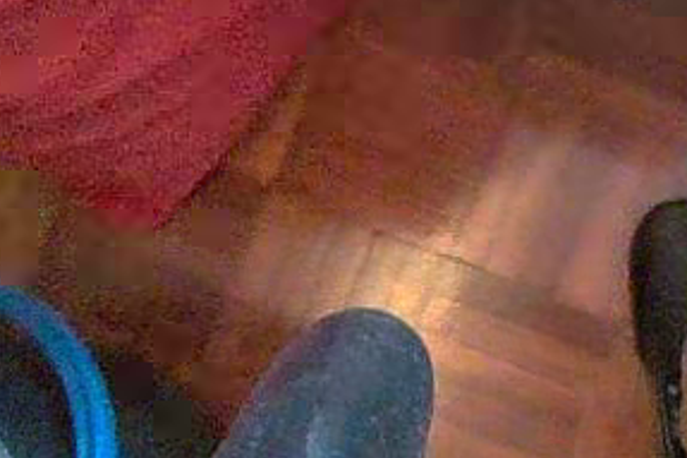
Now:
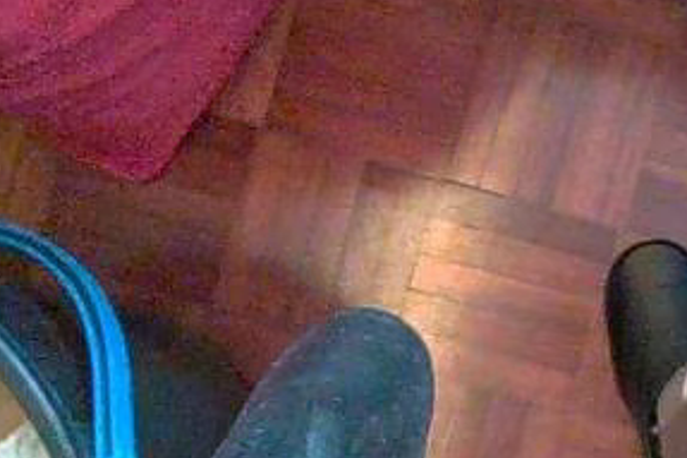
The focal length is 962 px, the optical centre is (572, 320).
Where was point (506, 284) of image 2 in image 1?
[504, 368]
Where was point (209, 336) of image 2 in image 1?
[195, 394]
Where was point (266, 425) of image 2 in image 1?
on the gripper
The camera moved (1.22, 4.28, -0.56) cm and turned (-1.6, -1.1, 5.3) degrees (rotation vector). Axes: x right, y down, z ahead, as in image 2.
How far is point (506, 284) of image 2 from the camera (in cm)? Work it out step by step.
In image 1: (504, 368)
Lens distortion: small
With the camera's turn undone = (504, 368) rotated by (1.6, 1.1, -5.3) degrees = (526, 346)
Disparity in y = 346 − 284 = 62 px
Pixels from centre = 346 − 320 = 26 px
Depth = (focal length × move down − pixels from centre × move ahead) / disparity = (962 × 4.28 − 26 × (-0.56)) / 62 = (4117.36 − (-14.56)) / 62 = 4131.92 / 62 = 66.6 cm
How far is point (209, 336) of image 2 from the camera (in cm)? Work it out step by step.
In image 1: (195, 394)
Lens distortion: small
With the camera's turn undone = (195, 394) rotated by (1.6, 1.1, -5.3) degrees = (224, 400)
Disparity in y = 400 − 336 = 64 px
Pixels from centre = 400 − 320 = 80 px
Depth = (focal length × move down − pixels from centre × move ahead) / disparity = (962 × 4.28 − 80 × (-0.56)) / 64 = (4117.36 − (-44.8)) / 64 = 4162.16 / 64 = 65.0 cm
